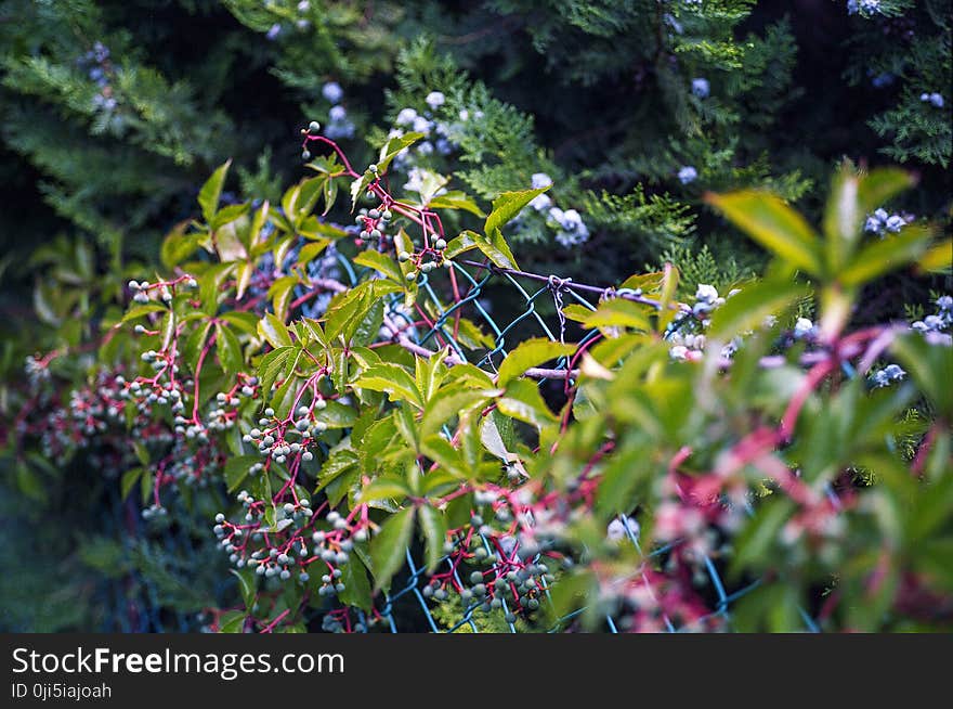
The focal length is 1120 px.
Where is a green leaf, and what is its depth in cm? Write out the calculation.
Position in the image: (772, 227)
Edge pixels: (709, 193), (820, 259)
Size in the image = √((820 - 709)² + (259 - 193)²) = 129 px
Real size ≈ 8.0 cm
Distance from the camera = focal length · real size / size in the image = 1120 · 8.0 / 129 = 69.5 cm
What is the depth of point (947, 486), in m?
0.671
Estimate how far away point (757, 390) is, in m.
0.706
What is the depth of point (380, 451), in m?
0.958
